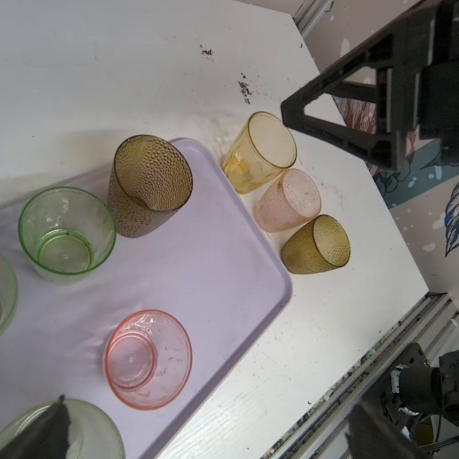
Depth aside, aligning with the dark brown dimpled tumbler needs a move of 6.1 centimetres left and 0.9 centimetres up.
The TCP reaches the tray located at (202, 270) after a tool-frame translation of 0.3 centimetres left, 10.3 centimetres down and 26.6 centimetres forward.
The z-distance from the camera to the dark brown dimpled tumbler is 33.1 centimetres.
